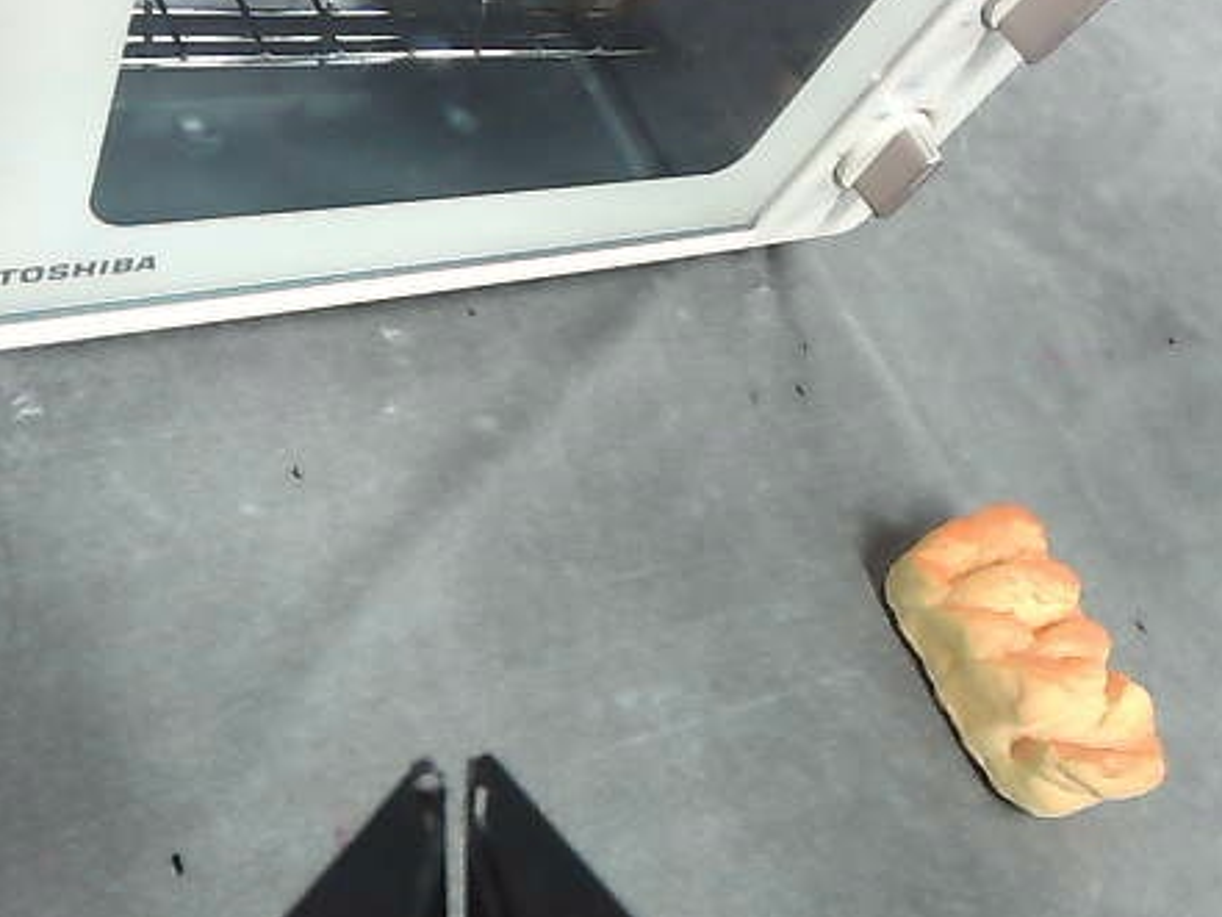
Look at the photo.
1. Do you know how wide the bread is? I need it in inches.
2.3
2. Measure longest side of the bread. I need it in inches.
4.0
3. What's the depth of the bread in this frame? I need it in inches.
16.2
